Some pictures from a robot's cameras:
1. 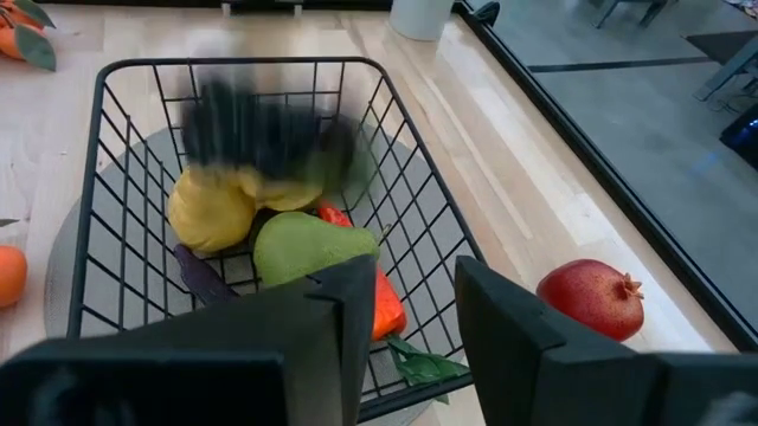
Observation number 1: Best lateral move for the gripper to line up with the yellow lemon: left.
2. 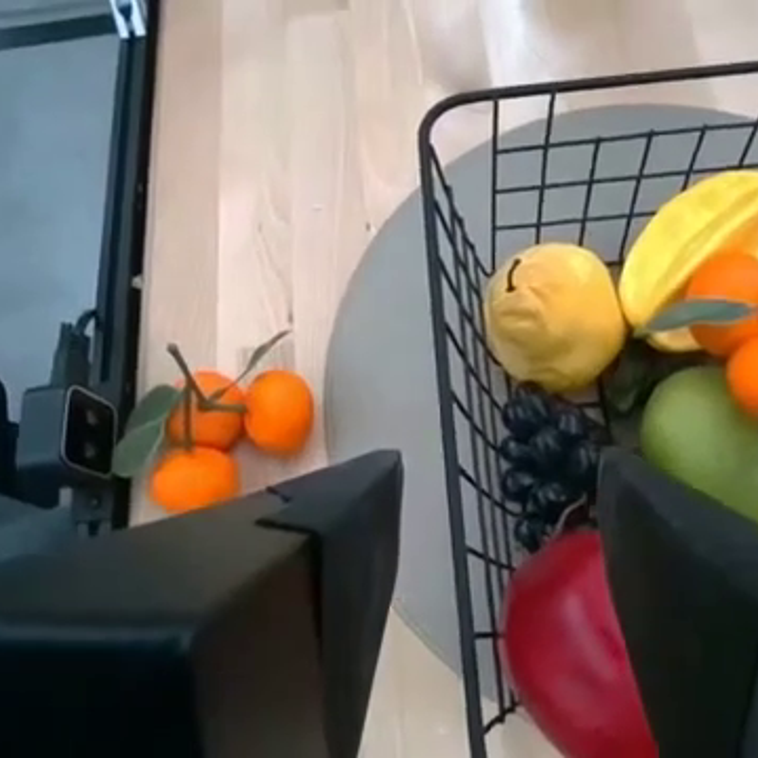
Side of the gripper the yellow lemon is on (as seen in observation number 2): right
